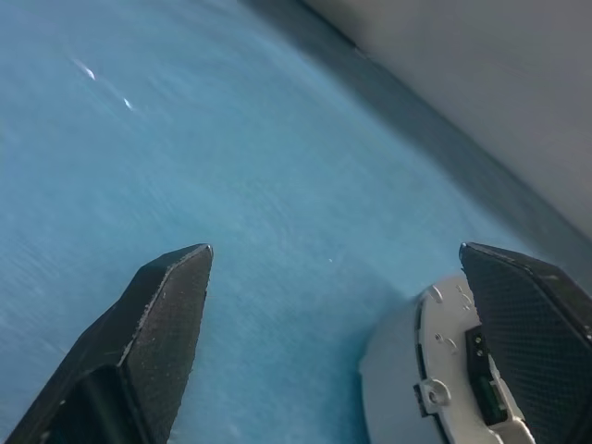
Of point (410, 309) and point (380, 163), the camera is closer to point (410, 309).
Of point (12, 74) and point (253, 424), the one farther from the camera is point (12, 74).
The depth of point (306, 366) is 0.144 m.
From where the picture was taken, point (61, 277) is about 0.115 m away.
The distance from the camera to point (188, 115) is 0.214 m.
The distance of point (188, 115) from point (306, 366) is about 0.155 m.
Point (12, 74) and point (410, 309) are 0.199 m apart.
